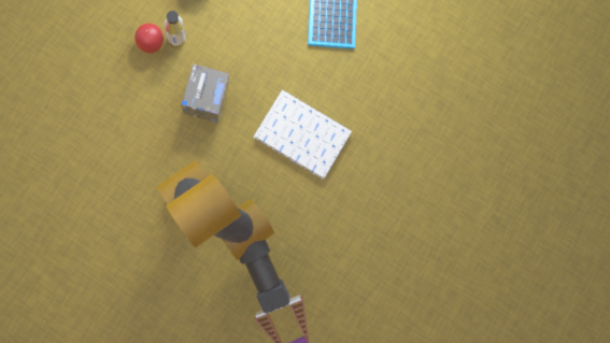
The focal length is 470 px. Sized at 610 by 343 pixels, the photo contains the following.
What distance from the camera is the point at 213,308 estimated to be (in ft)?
3.912

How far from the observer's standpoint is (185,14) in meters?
1.297

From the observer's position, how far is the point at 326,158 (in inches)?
50.66

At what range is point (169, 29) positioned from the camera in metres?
1.179

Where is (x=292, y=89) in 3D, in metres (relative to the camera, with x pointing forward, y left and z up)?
(1.321, 0.038, 0.225)

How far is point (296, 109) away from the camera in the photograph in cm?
129.2

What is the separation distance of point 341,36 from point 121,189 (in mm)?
734

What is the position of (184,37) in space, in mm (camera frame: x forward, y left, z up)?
(1254, 324, 363)

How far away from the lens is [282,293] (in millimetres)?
1081

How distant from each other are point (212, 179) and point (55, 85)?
0.641 metres

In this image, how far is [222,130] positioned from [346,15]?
477 mm

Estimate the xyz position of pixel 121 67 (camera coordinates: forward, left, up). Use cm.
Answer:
(124.1, 49.9, 28.6)

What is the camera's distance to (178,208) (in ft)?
2.779

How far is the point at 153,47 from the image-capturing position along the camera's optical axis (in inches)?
47.85

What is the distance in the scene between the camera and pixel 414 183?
134.4cm

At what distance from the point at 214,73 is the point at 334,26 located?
37.6cm
